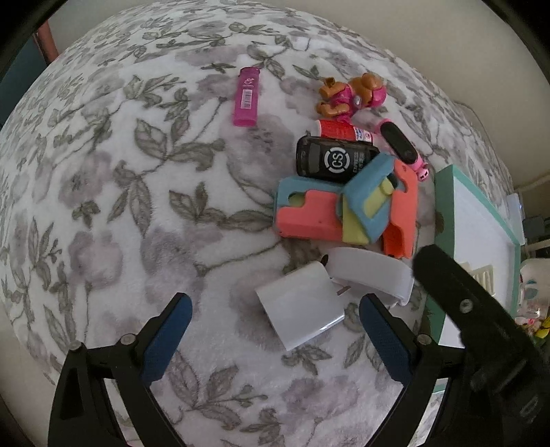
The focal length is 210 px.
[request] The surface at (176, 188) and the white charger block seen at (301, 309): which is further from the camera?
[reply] The surface at (176, 188), by depth.
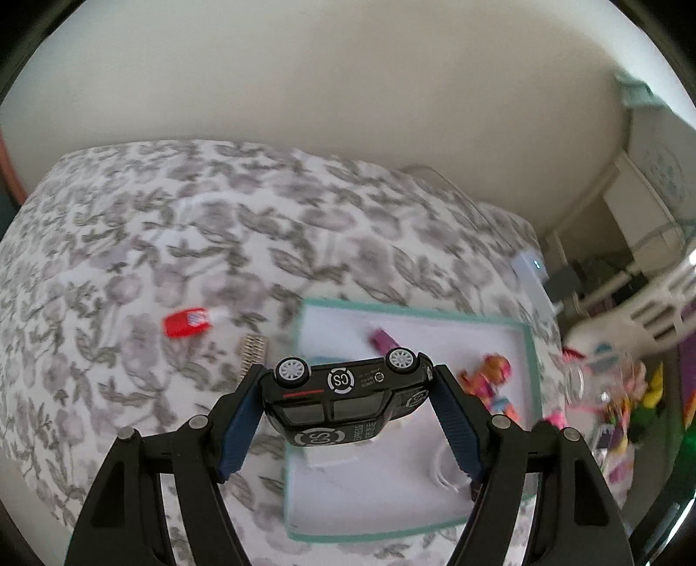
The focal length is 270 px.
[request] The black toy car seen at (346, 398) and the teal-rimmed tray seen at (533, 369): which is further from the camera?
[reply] The teal-rimmed tray, by depth.
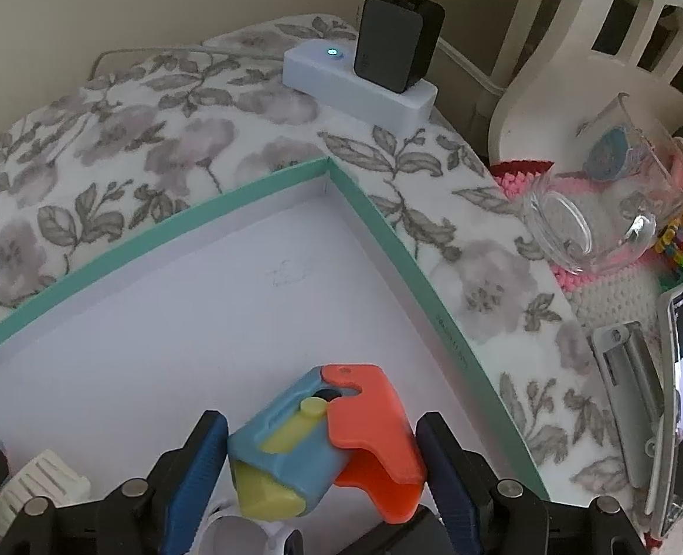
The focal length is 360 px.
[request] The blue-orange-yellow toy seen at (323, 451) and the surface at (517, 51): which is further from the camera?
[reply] The surface at (517, 51), by depth.
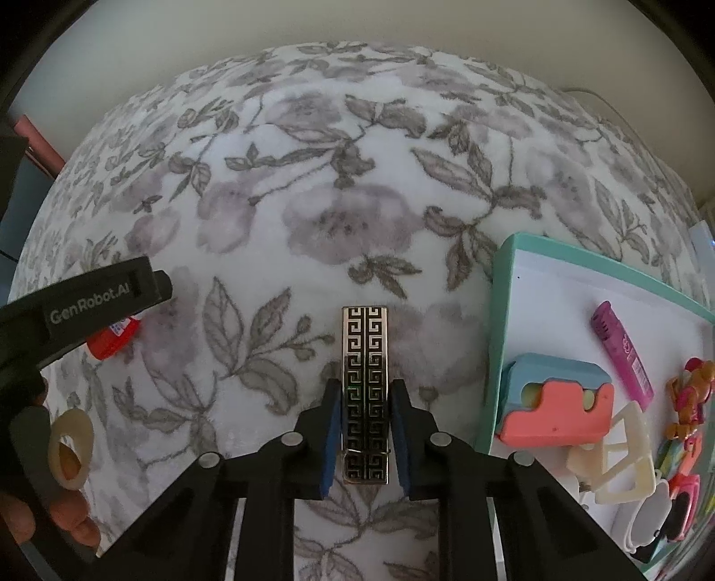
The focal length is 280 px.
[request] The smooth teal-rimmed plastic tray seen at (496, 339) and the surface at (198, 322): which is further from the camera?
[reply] The surface at (198, 322), by depth.
